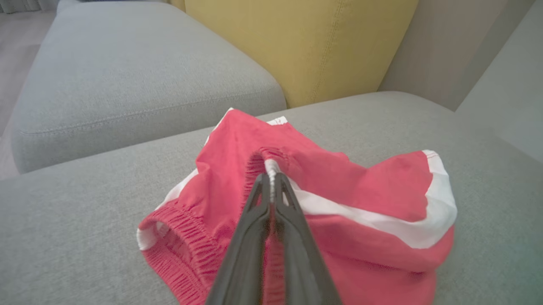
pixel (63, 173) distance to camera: 0.218m.
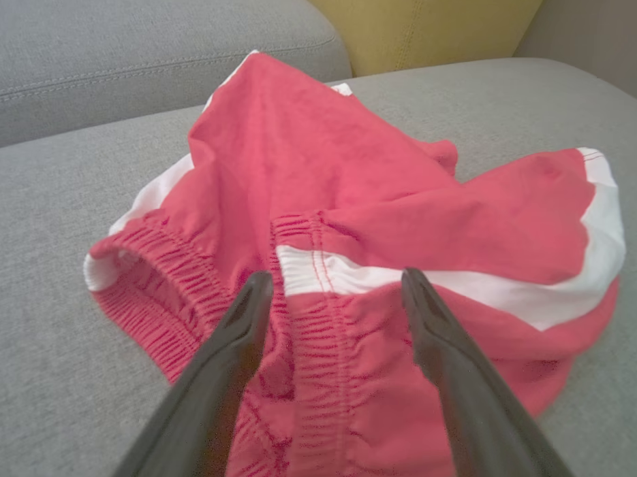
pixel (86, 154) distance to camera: 0.222m.
